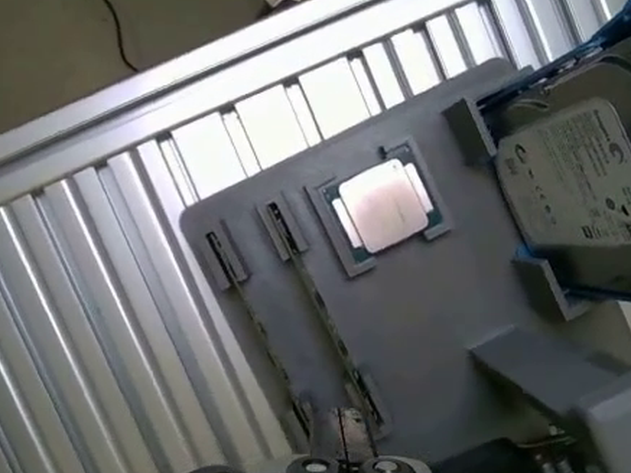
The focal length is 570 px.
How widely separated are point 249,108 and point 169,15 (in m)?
0.93

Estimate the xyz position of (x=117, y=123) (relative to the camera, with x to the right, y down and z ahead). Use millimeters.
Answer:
(-115, -66, 328)

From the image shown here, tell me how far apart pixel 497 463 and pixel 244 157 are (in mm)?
211

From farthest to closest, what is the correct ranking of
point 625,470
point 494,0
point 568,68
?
point 494,0, point 568,68, point 625,470

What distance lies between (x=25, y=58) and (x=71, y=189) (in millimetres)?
980

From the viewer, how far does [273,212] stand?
0.993 ft

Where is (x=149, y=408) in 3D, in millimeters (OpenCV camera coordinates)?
(-98, 102, 326)

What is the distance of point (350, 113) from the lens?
33.0 centimetres

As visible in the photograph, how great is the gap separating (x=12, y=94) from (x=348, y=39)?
3.397 ft

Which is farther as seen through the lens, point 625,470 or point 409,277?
point 409,277

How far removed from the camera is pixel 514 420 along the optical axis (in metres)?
0.33

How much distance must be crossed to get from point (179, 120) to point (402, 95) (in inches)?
5.04

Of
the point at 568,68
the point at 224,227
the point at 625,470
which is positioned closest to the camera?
the point at 625,470

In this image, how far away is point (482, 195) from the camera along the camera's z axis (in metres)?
0.33

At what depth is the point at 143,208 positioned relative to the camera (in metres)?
0.33

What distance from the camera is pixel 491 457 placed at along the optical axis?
286mm

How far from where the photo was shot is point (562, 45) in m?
0.34

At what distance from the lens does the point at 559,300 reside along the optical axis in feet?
0.95

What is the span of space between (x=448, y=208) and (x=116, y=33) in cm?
101.8

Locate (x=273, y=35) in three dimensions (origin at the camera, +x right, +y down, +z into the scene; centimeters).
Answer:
(-2.4, -11.4, 32.7)

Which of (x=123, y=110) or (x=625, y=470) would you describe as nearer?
(x=625, y=470)

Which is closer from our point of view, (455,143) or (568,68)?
(568,68)

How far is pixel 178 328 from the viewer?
0.33m
